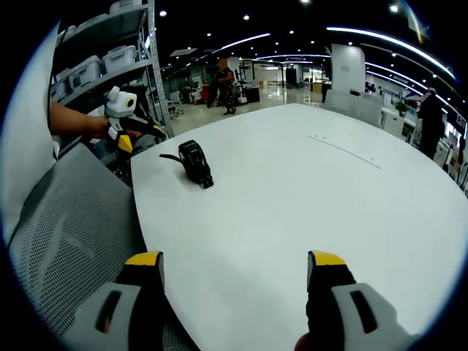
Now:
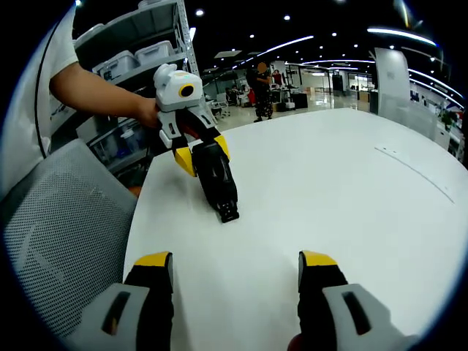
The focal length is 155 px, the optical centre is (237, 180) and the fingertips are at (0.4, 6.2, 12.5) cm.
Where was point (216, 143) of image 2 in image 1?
[194, 142]
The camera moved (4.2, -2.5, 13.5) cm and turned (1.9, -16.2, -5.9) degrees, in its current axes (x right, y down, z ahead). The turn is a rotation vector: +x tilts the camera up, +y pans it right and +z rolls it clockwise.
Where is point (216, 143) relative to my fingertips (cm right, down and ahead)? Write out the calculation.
Match in image 1: (194, 142)
Lens distortion: small
Corrected for the turn = (194, 142) rotated by (-1.9, 16.2, 5.9) degrees = (243, 147)
Shift in x = 243 − 216 = 27 px
Pixels from centre = 243 − 237 = 6 px
Depth = (focal length × move right − pixels from centre × move ahead) ÷ shift = (155 × 4.2 − 6 × 13.5) ÷ 27 = (651 − 81) ÷ 27 = 570 ÷ 27 = 21.1 cm
Right of the camera ≈ -2.9 cm
Down from the camera ≈ -5.2 cm
Offset = (right, down, depth) − fingertips = (-2.9, -5.2, 21.1) − (0.4, 6.2, 12.5) = (-3.3, -11.4, 8.6) cm
Between the fingers? no
